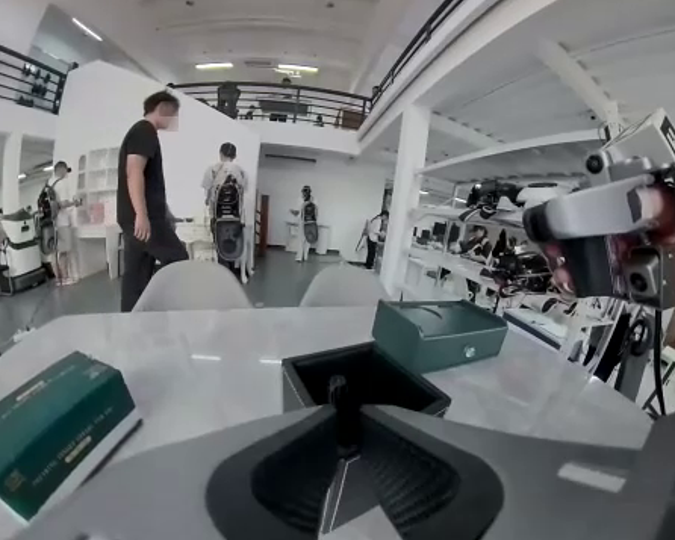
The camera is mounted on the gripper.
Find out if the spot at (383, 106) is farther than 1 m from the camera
yes
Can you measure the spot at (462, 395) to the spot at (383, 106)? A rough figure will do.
3.9 m
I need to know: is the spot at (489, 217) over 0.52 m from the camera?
yes
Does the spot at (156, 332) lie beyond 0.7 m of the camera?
no
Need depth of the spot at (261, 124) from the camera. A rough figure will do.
4.1 m
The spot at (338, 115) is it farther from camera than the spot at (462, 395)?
yes
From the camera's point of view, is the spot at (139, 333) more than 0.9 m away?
no
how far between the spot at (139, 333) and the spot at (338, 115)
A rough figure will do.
5.5 m
